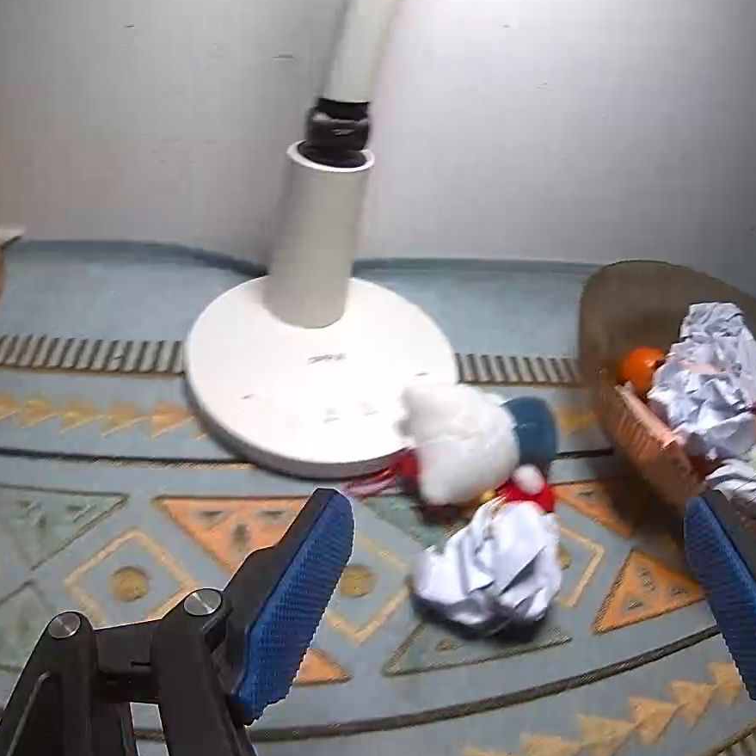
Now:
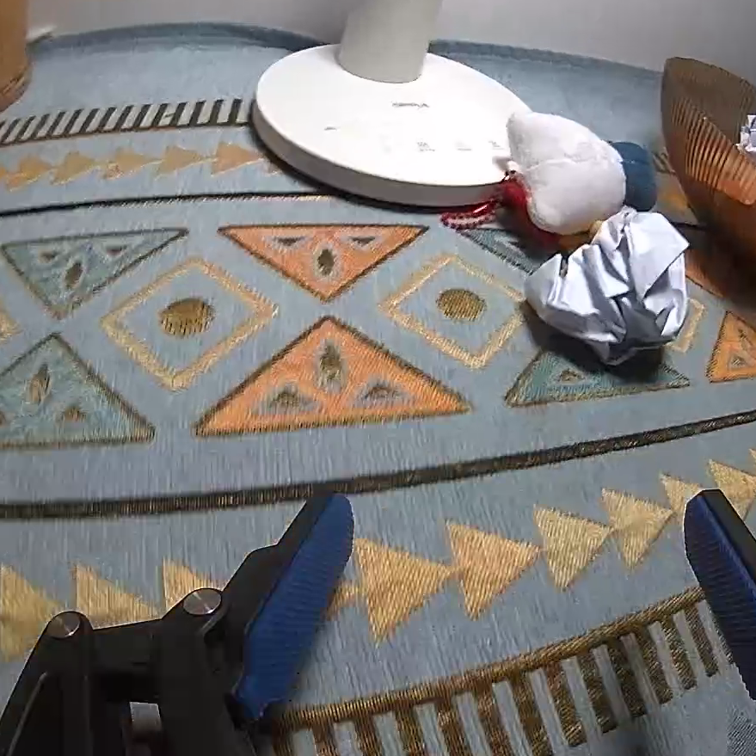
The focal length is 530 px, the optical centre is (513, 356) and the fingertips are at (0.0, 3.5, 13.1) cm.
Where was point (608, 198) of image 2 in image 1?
[495, 473]
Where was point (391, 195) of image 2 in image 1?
[298, 469]
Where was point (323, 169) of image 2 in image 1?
[239, 442]
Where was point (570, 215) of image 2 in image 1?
[458, 491]
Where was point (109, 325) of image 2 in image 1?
[71, 582]
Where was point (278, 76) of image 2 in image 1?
[208, 326]
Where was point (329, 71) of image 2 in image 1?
[256, 317]
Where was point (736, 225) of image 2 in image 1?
[640, 467]
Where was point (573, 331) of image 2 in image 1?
[444, 613]
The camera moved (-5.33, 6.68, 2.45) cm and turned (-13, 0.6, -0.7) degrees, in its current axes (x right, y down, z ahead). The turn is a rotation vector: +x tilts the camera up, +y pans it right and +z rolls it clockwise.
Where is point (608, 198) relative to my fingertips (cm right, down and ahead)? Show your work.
In image 1: (495, 473)
Lens distortion: small
With the camera's turn undone = (495, 473) rotated by (13, -0.6, 0.7) degrees = (489, 351)
Shift in y = 351 - 198 = 153 px
Pixels from centre = 351 - 356 = -5 px
Depth = (focal length · move down - pixels from centre · move ahead) / shift = (530 · 6.68 - (-5) · 2.45) / 153 = (3540.4 - (-12.25)) / 153 = 3552.65 / 153 = 23.2 cm
Right of the camera ≈ 4.3 cm
Down from the camera ≈ -7.2 cm
From the fingertips = (right, down, depth) - fingertips = (4.3, -7.2, 23.2) - (0.0, 3.5, 13.1) = (4.3, -10.7, 10.1) cm
Is that point where the fingertips would close? no
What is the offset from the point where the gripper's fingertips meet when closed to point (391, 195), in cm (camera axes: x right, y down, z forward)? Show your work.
In image 1: (298, 469)
Lens distortion: too large to triangulate
Estimated depth ≈ 21.2 cm
Right of the camera ≈ -5.1 cm
Down from the camera ≈ -6.8 cm
From the fingertips = (right, down, depth) - fingertips = (-5.1, -6.8, 21.2) - (0.0, 3.5, 13.1) = (-5.1, -10.3, 8.1) cm
Is that point where the fingertips would close? no
